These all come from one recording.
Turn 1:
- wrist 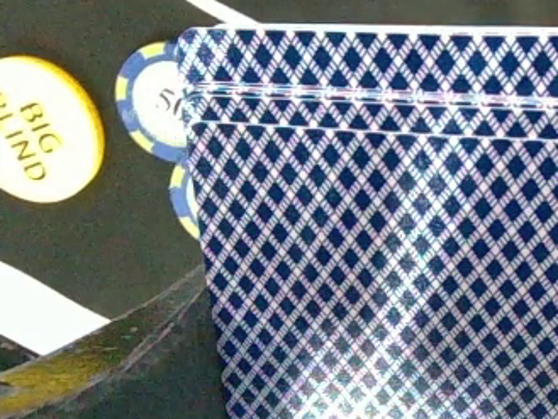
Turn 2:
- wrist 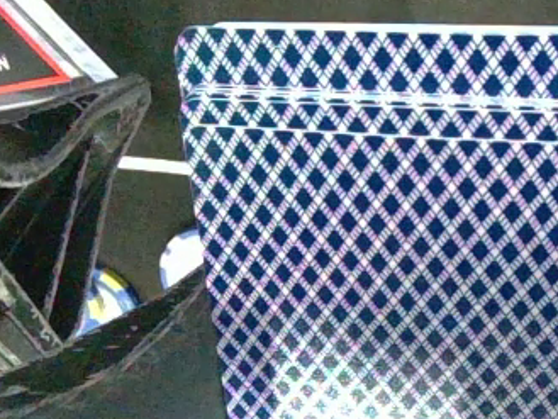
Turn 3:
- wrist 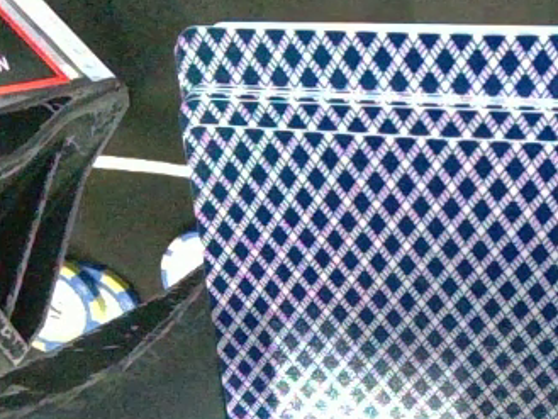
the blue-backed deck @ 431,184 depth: 9.3 centimeters
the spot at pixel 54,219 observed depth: 22.0 centimeters
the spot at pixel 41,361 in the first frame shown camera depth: 9.9 centimeters
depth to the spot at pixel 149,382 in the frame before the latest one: 9.2 centimeters
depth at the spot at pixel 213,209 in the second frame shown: 10.5 centimeters
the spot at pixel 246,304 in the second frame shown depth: 10.9 centimeters
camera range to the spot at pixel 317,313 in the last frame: 10.6 centimeters
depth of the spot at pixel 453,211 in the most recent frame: 9.4 centimeters
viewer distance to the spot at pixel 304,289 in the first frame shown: 10.5 centimeters
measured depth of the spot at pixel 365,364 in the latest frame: 10.8 centimeters
